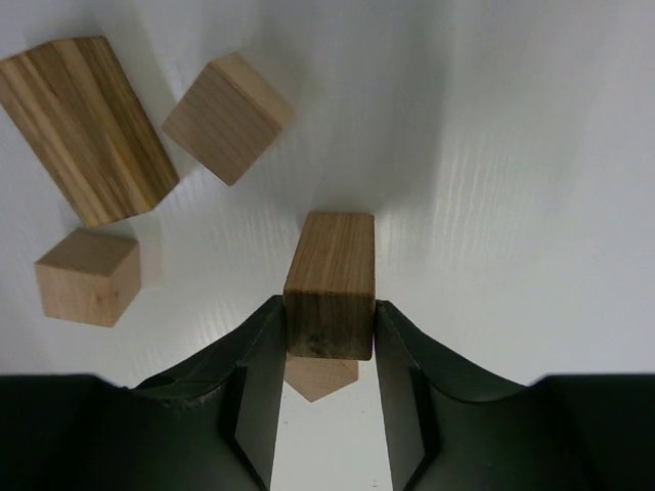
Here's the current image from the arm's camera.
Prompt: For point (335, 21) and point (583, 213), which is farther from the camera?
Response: point (583, 213)

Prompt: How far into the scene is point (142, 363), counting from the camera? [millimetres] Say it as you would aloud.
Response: two hundred thirty-two millimetres

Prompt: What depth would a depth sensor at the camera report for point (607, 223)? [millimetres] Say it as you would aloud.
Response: one hundred seventy-seven millimetres

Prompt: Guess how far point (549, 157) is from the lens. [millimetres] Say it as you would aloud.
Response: one hundred sixty-three millimetres

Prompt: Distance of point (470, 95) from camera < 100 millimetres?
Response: no

